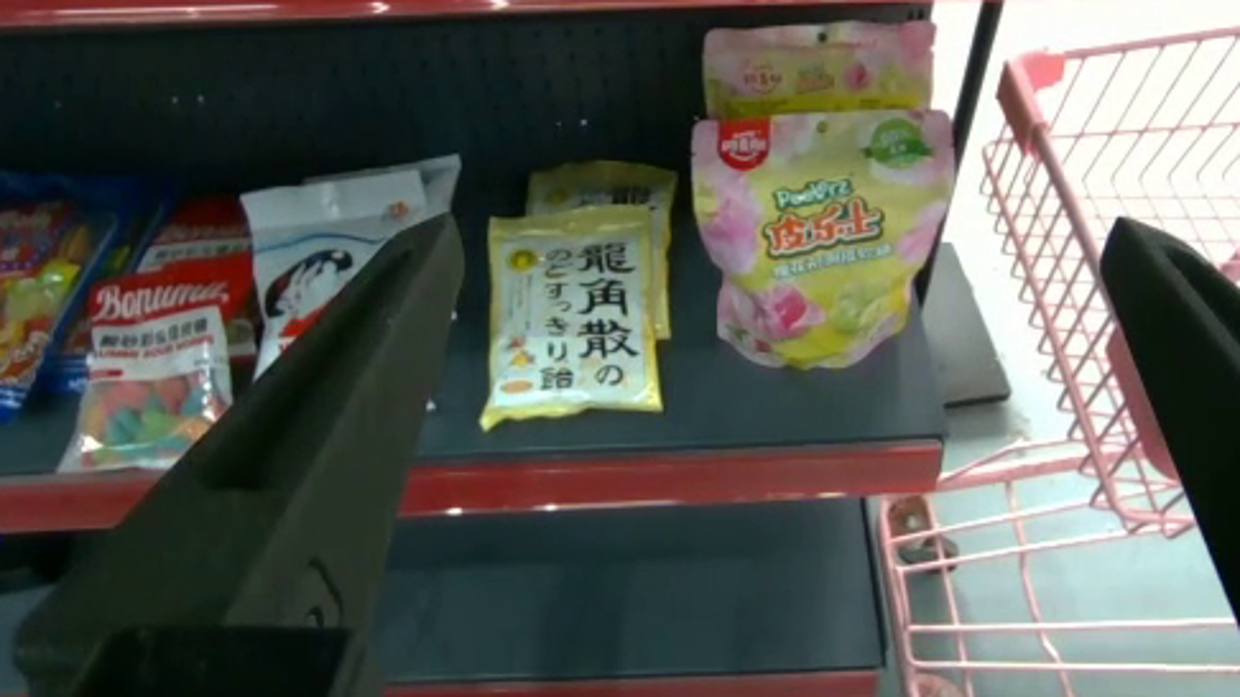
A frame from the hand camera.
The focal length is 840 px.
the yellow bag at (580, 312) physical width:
121 mm
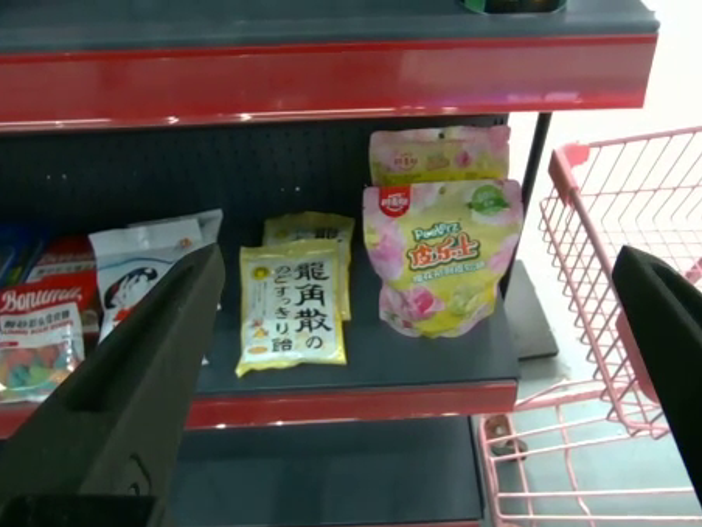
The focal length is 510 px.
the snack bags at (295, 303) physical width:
122 mm
